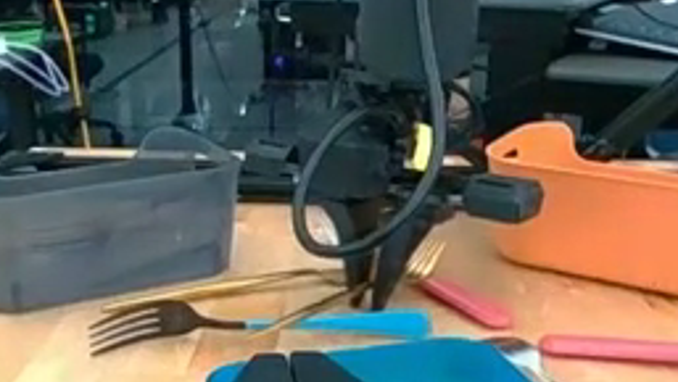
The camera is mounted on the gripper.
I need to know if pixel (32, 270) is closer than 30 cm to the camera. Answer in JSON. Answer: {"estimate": false}
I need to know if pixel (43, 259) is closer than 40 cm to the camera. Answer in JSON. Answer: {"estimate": false}
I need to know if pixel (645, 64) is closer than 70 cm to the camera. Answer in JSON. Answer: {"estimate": false}
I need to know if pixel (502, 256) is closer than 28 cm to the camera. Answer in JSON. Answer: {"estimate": false}
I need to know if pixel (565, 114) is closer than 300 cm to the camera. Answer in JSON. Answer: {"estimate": true}
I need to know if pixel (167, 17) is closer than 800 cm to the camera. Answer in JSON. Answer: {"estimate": true}
